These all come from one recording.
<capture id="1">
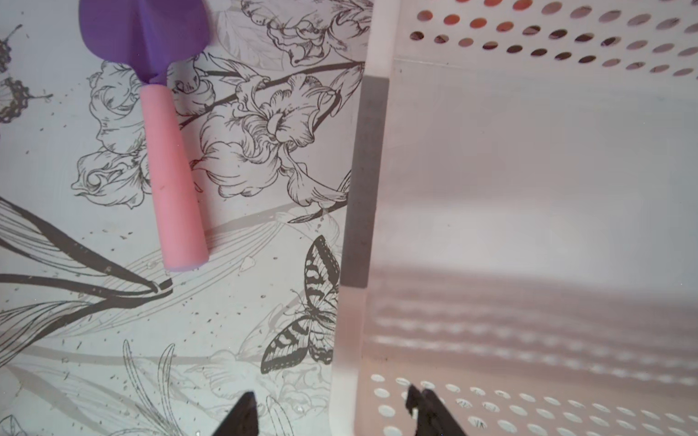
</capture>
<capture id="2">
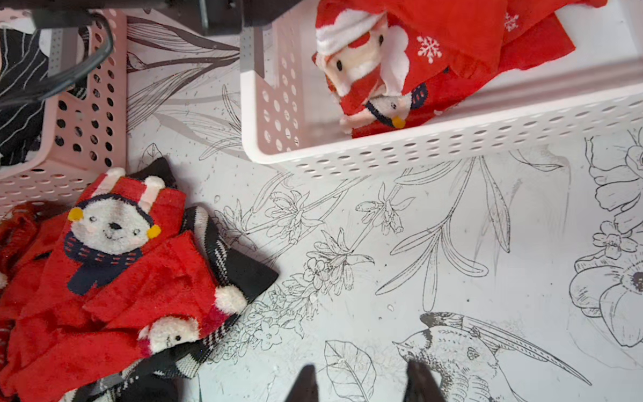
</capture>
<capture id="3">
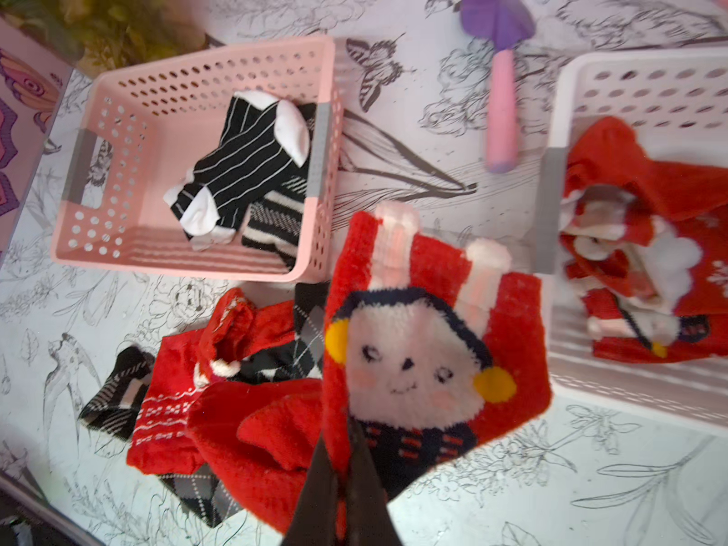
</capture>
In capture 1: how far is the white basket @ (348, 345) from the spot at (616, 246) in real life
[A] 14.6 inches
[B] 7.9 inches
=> [B] 7.9 inches
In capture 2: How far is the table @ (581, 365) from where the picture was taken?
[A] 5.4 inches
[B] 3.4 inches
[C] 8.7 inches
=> [C] 8.7 inches
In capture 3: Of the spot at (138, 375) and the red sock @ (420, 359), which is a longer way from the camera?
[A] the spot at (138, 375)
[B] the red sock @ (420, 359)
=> [A] the spot at (138, 375)
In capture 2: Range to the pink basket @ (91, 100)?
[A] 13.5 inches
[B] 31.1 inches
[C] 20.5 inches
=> [A] 13.5 inches
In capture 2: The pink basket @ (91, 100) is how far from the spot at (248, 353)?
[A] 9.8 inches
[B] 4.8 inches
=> [A] 9.8 inches
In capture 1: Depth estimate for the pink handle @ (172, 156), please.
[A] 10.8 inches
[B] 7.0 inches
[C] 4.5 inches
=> [B] 7.0 inches
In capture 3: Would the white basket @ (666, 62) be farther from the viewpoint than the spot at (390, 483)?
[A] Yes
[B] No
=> [A] Yes
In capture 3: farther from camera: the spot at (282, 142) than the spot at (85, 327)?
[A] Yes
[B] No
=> [B] No
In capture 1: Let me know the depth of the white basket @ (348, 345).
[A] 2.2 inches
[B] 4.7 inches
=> [B] 4.7 inches
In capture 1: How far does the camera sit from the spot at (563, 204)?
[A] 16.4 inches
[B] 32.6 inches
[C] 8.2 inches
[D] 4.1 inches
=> [C] 8.2 inches
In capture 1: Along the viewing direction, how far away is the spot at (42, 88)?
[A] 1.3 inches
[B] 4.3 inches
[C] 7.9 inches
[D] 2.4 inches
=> [C] 7.9 inches
